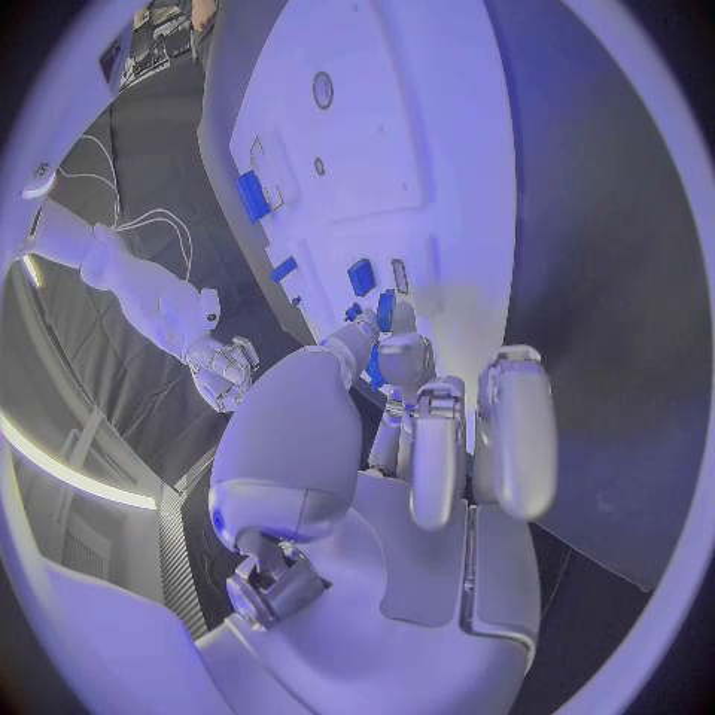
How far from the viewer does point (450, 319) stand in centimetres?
14.1

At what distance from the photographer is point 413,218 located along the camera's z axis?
0.12 m

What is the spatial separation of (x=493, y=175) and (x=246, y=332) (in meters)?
1.33

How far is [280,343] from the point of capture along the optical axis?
1.33 metres

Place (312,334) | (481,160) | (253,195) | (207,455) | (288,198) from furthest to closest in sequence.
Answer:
(207,455) → (312,334) → (253,195) → (288,198) → (481,160)

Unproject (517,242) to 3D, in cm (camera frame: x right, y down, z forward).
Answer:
(8.4, -5.1, 8.2)

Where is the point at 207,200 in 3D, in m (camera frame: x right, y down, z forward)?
(-0.806, -0.677, 0.753)

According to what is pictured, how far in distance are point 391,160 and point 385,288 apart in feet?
0.28

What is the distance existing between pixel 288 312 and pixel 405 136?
53.1cm

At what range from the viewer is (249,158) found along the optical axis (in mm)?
216

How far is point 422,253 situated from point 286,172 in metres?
0.17

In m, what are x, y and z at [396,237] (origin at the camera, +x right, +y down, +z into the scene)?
(0.025, -0.069, 0.129)

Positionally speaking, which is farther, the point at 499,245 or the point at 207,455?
the point at 207,455

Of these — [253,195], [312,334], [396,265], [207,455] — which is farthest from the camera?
[207,455]

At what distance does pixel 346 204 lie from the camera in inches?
5.62

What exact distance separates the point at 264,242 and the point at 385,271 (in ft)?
1.16

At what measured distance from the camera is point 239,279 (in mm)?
1018

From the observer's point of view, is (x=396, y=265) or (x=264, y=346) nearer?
(x=396, y=265)

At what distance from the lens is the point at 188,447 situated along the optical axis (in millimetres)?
1021

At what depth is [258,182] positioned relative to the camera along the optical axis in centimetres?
22.4

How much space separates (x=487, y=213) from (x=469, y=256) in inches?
0.97

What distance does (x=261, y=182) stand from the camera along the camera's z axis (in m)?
0.22
